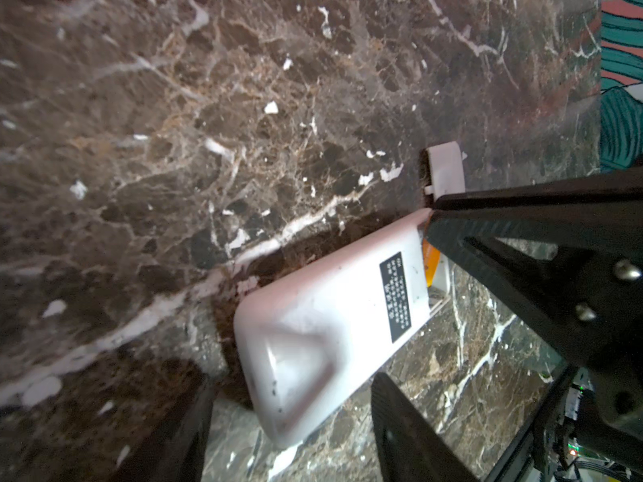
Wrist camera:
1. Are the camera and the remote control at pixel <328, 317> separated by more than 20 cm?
Nope
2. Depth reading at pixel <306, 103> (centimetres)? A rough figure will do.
12 cm
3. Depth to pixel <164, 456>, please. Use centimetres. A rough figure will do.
6 cm
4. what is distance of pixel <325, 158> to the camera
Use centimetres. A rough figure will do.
13 cm
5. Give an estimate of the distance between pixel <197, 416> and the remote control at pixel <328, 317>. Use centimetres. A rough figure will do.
5 cm
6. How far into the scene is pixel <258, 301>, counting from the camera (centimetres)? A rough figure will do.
9 cm
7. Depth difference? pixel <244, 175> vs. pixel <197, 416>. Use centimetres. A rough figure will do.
2 cm
